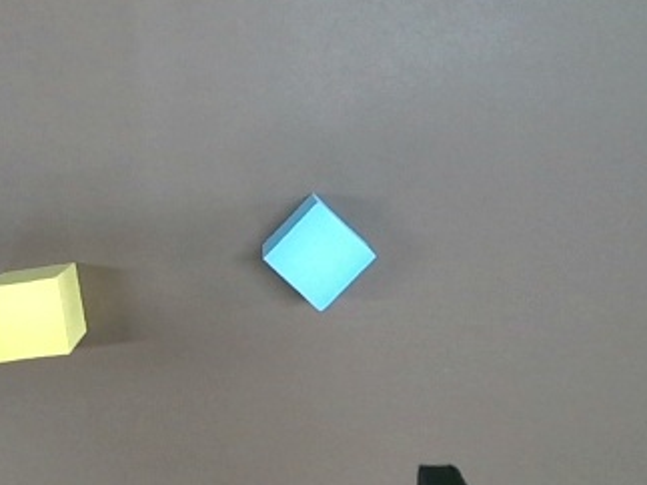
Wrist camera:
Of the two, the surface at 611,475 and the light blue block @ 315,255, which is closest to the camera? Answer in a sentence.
Weighing the surface at 611,475 against the light blue block @ 315,255 for camera distance, the nearer is the light blue block @ 315,255.
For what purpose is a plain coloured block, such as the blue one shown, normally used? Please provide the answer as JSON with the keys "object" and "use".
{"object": "blue block", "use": "stacking and building"}
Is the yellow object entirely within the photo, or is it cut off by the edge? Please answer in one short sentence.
The yellow object is cut off by the left edge of the photo.
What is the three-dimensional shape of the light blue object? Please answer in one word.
Cube
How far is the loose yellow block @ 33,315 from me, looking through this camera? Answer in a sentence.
From where the picture was taken, the loose yellow block @ 33,315 is about 57.1 centimetres away.
